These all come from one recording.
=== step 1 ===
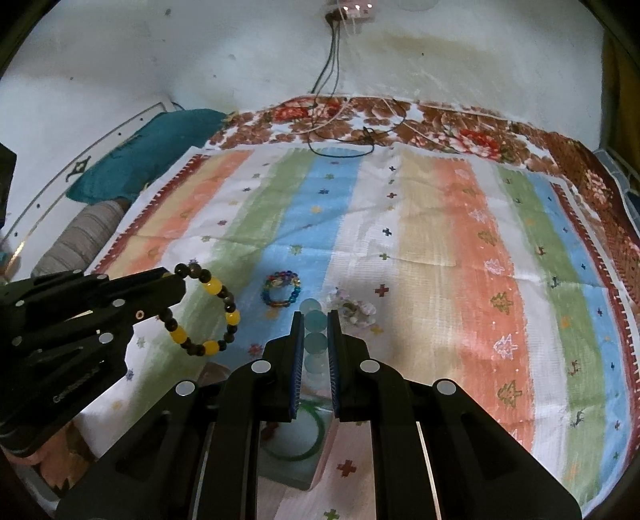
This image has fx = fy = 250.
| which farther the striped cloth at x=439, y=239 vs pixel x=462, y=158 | pixel x=462, y=158 |
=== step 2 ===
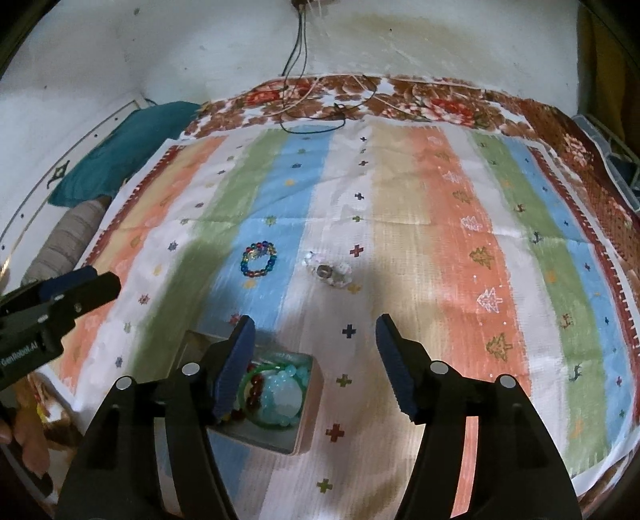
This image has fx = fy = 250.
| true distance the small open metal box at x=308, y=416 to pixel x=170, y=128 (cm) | 102.8 |
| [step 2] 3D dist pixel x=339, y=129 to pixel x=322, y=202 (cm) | 30.8 |
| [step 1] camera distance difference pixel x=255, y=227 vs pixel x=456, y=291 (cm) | 14.7 |
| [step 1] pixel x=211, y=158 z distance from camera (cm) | 73.4 |
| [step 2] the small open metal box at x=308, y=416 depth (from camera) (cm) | 18.1 |
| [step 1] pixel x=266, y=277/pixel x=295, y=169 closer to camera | pixel x=266, y=277 |
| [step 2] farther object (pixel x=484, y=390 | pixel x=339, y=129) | pixel x=339, y=129 |
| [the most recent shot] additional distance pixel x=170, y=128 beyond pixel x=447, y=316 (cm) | 46.5 |
